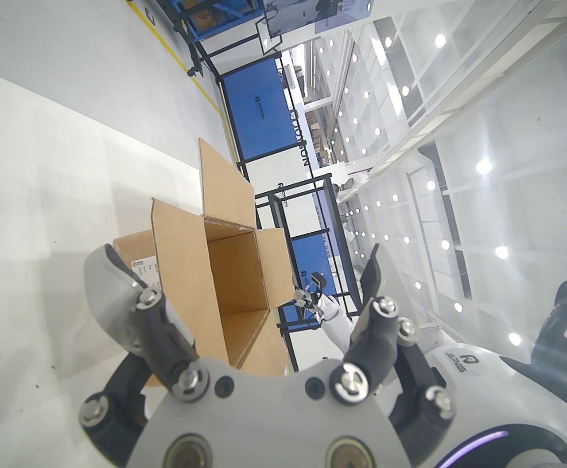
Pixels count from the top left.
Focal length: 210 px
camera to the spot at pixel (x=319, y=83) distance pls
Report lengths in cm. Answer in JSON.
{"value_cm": 522.5}
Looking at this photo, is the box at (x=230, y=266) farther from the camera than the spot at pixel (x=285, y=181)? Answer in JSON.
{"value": false}
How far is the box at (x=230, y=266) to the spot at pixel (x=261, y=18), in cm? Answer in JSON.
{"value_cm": 329.3}
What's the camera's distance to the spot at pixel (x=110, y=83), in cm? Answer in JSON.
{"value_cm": 114.4}
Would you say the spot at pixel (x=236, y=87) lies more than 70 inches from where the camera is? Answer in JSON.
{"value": true}
